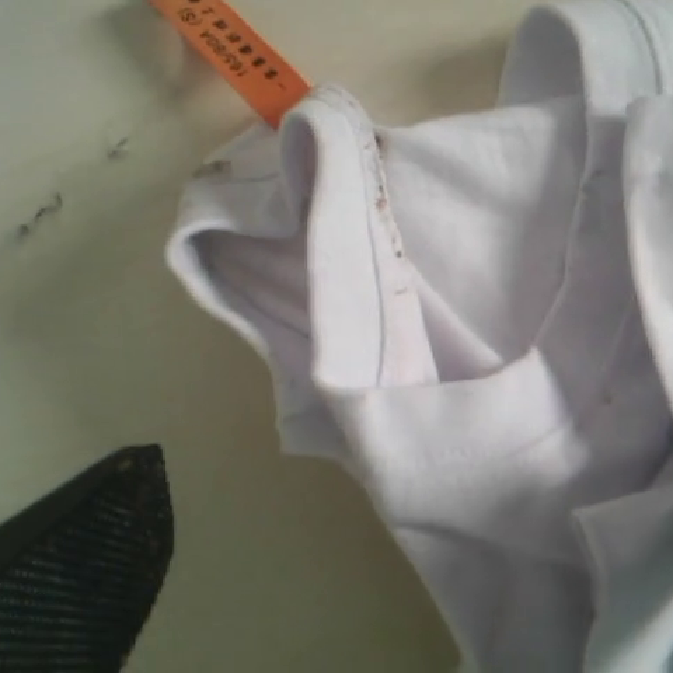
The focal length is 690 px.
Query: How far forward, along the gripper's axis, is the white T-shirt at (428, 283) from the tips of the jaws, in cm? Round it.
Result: 5cm
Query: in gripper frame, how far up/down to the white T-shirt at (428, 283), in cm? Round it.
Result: up by 2cm
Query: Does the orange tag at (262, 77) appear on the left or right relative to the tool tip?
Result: left
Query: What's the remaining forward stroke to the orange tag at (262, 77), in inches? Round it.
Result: 3in
